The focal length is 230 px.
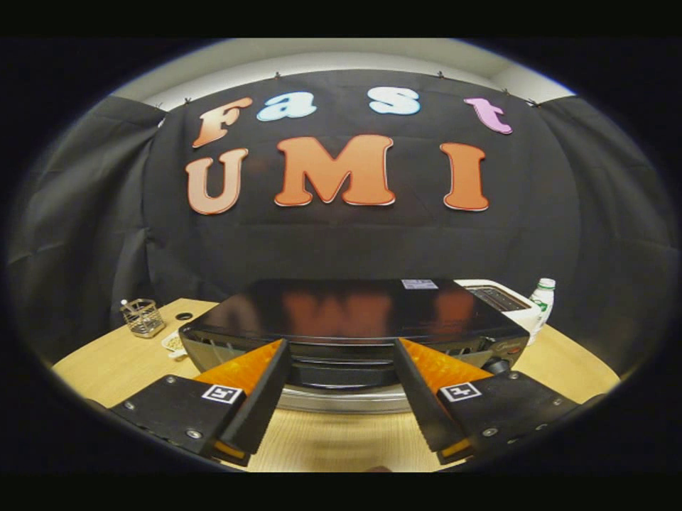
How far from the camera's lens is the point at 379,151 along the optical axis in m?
0.662

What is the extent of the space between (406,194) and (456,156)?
0.811ft

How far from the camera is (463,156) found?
0.636 m

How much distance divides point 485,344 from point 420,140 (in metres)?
0.713

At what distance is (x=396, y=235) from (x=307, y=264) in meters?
0.314

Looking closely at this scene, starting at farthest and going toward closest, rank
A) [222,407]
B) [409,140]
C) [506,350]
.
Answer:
[409,140]
[506,350]
[222,407]

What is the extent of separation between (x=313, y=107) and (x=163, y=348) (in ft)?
3.071

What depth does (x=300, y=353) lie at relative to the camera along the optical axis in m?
0.194

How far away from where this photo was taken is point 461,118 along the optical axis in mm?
604

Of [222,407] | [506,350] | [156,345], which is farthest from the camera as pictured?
[156,345]

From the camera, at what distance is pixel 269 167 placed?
2.341 feet

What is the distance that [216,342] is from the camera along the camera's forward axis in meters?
0.198

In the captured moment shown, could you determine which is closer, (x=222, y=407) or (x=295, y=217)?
(x=222, y=407)

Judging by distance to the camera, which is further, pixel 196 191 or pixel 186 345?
pixel 196 191

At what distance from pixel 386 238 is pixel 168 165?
99.0 centimetres

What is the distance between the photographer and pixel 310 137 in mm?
675

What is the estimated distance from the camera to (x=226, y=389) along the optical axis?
2.93 inches

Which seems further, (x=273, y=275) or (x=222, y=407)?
(x=273, y=275)

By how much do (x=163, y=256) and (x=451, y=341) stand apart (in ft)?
3.646

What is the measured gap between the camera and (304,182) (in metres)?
0.714

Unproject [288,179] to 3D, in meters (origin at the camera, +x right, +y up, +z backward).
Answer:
(-0.171, 0.290, -0.715)

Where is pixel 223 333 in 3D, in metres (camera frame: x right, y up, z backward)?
(-0.118, -0.089, -0.198)

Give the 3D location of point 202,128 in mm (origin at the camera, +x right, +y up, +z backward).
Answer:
(-576, 620, -699)
